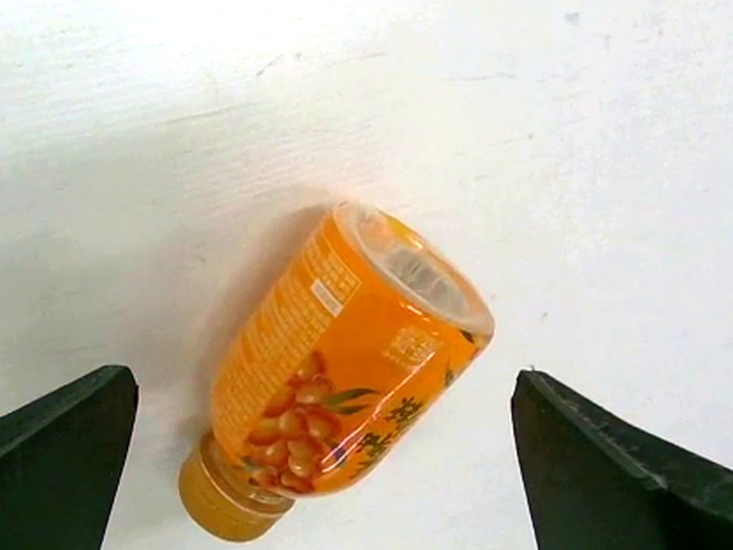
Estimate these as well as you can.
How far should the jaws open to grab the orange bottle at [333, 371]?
0.060 m.
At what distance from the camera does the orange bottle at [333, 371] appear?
0.193 m.
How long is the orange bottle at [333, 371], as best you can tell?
0.122 m.
